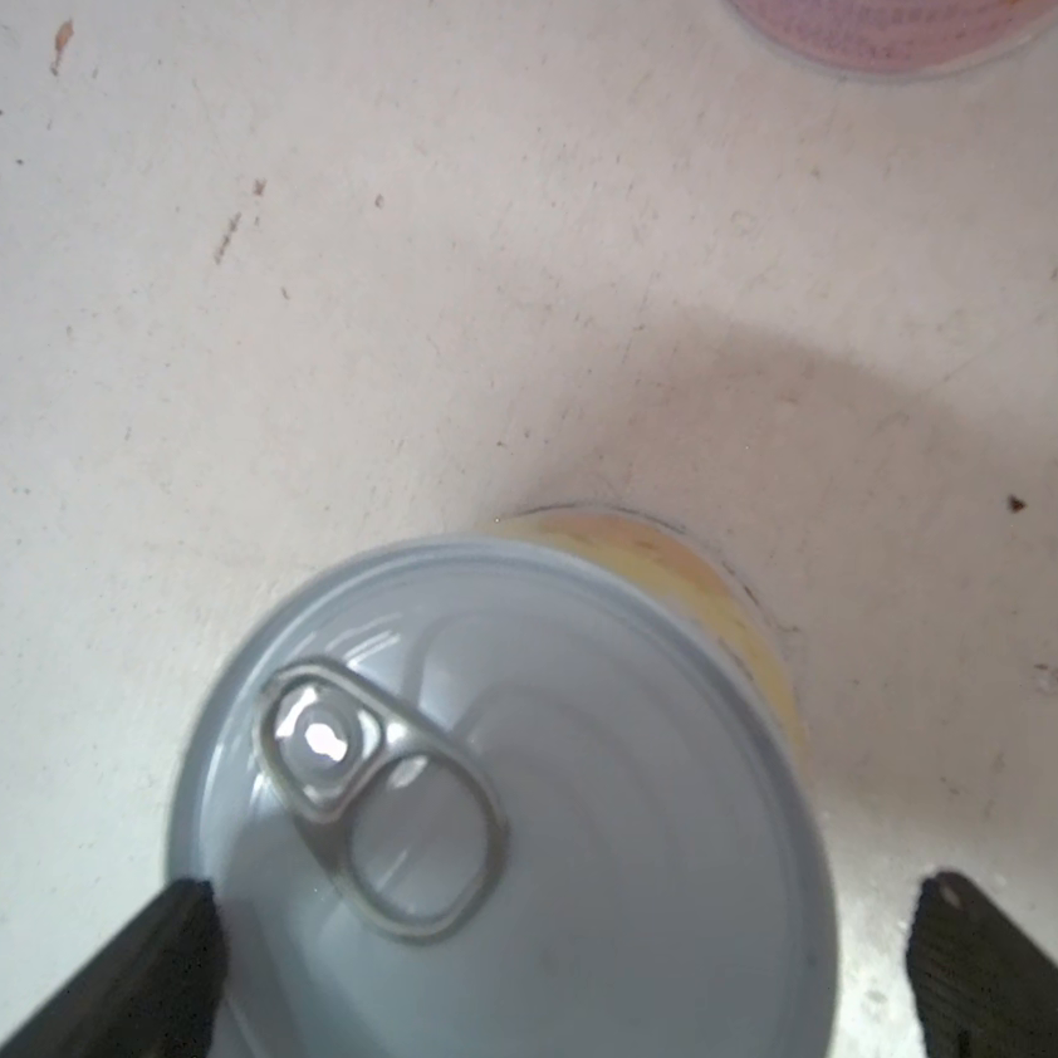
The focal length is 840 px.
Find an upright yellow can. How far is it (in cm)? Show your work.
Location: (584, 1008)
Opposite edges: (167, 855), (824, 855)
Size in the image = 824 - 167 = 657 px
Physical size ≈ 7.4 cm
Distance from the camera = focal length * physical size / size in the image = 840 * 7.4 / 657 = 9.5 cm
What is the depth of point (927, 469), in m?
0.137
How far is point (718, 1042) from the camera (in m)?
0.086
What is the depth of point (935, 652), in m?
0.136
